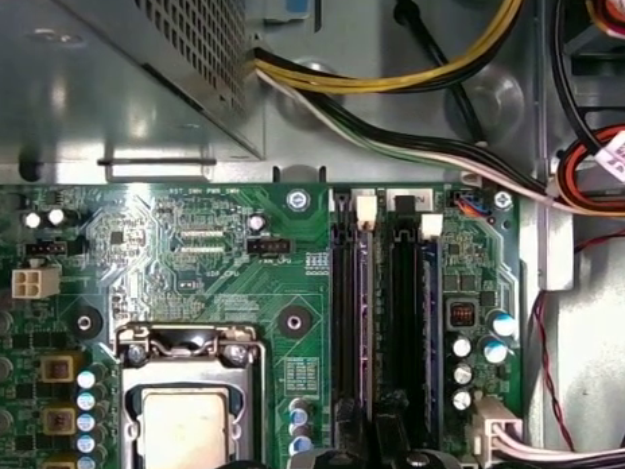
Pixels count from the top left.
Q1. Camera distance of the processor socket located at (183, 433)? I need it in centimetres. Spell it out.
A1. nineteen centimetres

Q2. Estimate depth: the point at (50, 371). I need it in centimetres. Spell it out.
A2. nineteen centimetres

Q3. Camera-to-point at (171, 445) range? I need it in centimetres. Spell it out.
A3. nineteen centimetres

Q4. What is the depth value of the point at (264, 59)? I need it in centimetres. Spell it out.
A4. eighteen centimetres

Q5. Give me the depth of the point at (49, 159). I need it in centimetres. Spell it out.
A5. nineteen centimetres

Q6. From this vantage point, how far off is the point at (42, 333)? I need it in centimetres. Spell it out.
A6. nineteen centimetres

